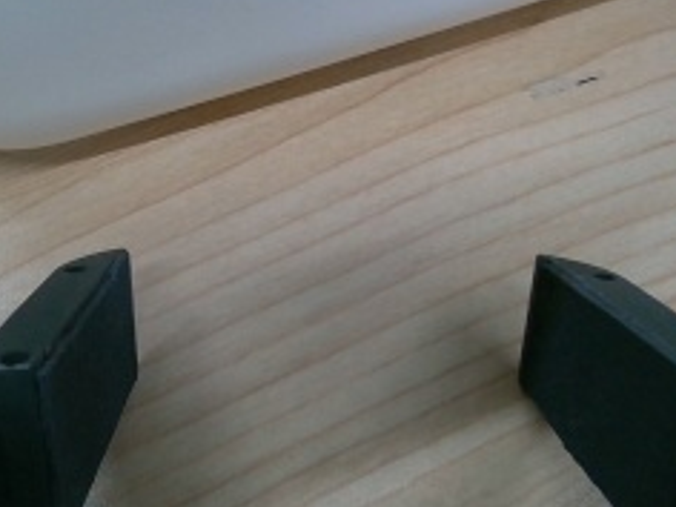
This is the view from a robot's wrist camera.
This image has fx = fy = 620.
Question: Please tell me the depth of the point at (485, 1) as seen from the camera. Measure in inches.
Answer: 5.4

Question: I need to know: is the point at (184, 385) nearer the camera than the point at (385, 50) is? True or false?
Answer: True

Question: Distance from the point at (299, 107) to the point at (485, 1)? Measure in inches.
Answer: 1.8

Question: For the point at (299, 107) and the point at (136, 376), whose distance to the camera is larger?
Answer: point at (299, 107)

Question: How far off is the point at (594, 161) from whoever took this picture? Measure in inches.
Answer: 5.4

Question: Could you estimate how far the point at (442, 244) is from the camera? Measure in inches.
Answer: 4.8

